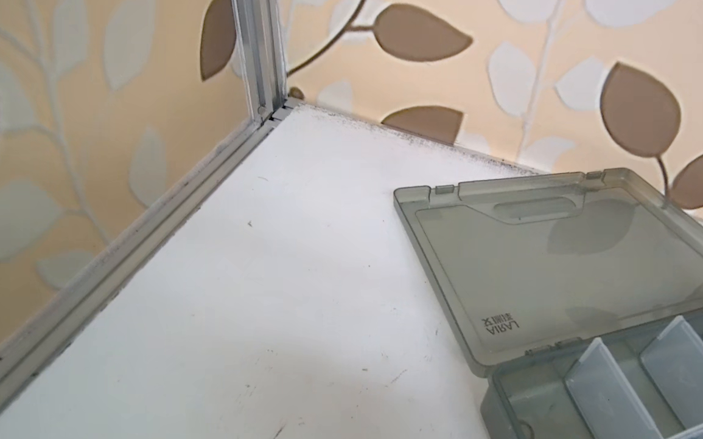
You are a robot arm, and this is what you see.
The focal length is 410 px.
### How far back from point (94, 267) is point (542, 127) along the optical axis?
It's 64 millimeters deeper.

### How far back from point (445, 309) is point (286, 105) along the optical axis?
It's 276 millimeters deeper.

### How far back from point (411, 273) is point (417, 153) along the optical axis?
It's 123 millimeters deeper.

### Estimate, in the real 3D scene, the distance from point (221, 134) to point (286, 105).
They're about 91 millimeters apart.

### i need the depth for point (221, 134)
Somewhere near 514 millimeters.

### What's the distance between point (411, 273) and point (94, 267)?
Approximately 269 millimeters.

